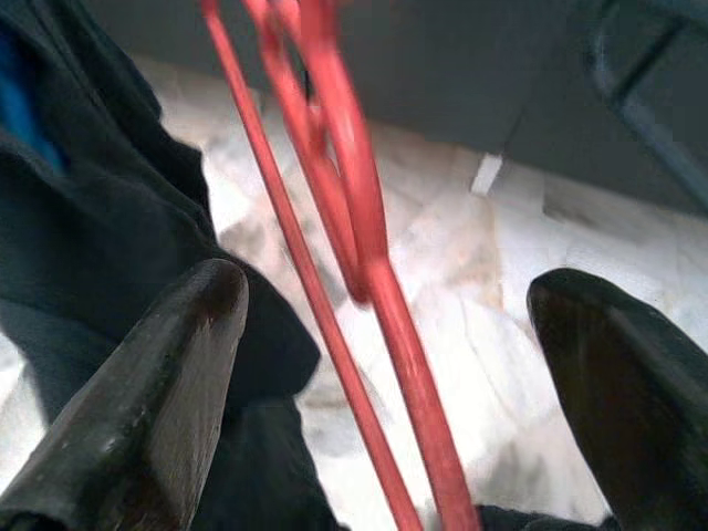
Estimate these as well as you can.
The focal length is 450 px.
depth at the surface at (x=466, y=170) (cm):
103.2
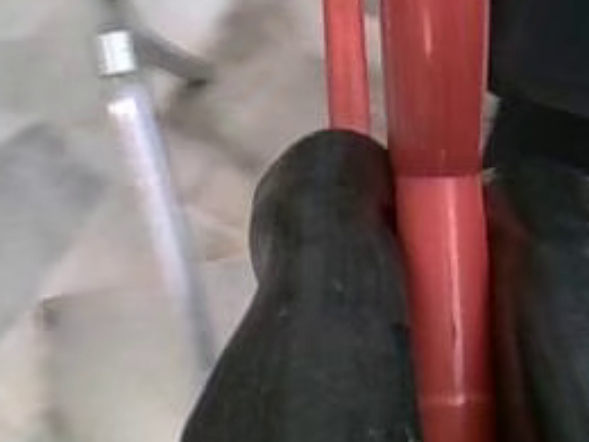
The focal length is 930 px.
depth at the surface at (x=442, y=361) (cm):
7.7
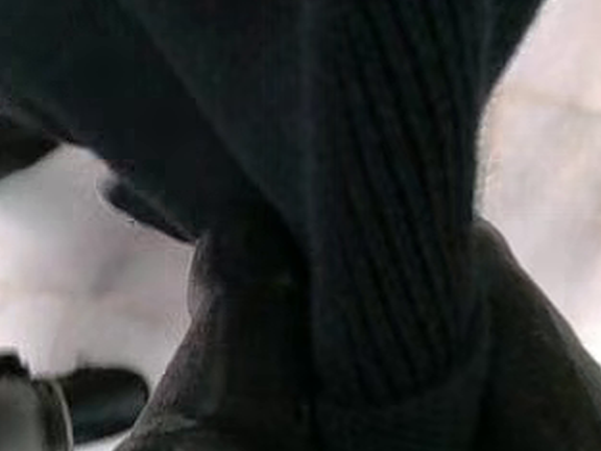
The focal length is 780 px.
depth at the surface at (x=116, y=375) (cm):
65.1
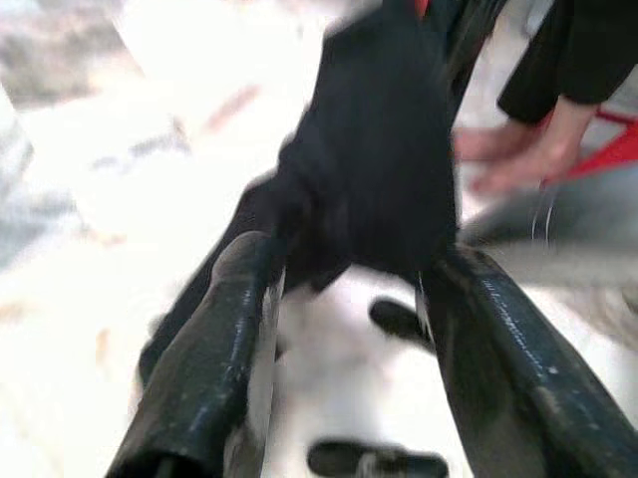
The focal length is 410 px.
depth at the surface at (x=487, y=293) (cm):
6.8
